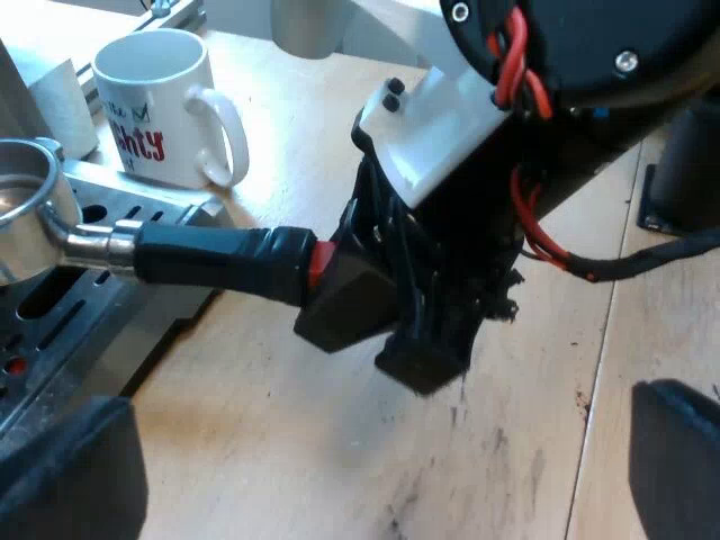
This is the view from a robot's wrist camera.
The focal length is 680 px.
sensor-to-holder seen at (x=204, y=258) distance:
272 millimetres
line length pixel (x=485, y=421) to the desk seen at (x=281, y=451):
115 millimetres
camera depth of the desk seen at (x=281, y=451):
373 millimetres
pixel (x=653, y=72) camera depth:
142 millimetres
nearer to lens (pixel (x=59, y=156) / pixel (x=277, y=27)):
Pixel (x=277, y=27)
